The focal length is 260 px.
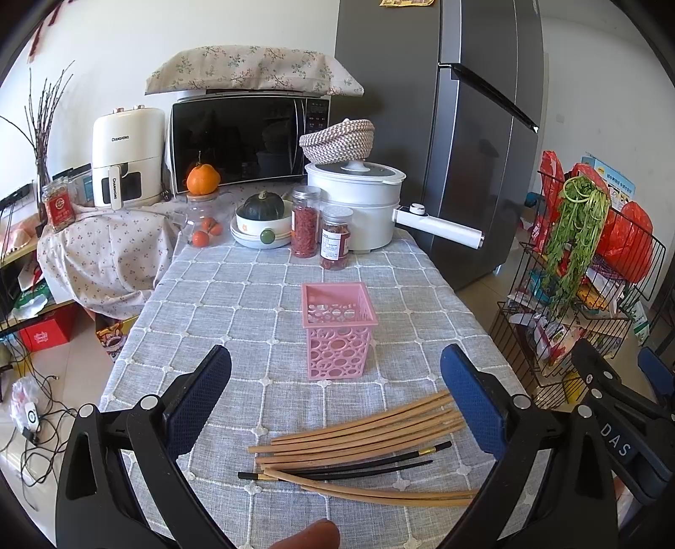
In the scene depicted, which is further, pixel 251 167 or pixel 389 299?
pixel 251 167

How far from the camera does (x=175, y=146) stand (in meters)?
0.502

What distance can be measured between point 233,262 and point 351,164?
13.67 inches

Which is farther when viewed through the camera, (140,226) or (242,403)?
(140,226)

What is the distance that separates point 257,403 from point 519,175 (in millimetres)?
1262

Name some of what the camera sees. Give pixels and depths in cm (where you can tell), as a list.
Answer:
- squash (261, 216): 56.1 cm
- pink perforated holder (338, 330): 26.9 cm
- grey checked tablecloth (253, 304): 42.6 cm
- long handle (443, 227): 53.0 cm
- air fryer (126, 156)
- microwave (249, 139): 60.4 cm

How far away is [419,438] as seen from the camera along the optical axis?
0.785 feet

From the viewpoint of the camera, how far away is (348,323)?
265 mm

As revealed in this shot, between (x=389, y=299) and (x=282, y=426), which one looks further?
(x=389, y=299)

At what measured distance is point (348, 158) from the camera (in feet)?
1.740

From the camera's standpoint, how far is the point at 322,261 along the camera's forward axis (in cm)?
53.9

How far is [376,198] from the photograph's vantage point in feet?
1.721

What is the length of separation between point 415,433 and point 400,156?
29.07 inches

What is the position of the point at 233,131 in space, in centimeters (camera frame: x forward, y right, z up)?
(56.8, -27.3, 37.8)

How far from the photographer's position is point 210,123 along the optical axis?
52.1 centimetres

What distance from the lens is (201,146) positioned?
0.541 metres

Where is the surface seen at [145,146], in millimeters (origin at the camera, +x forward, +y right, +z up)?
(500, -527, 356)

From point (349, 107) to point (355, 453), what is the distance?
41.27 inches
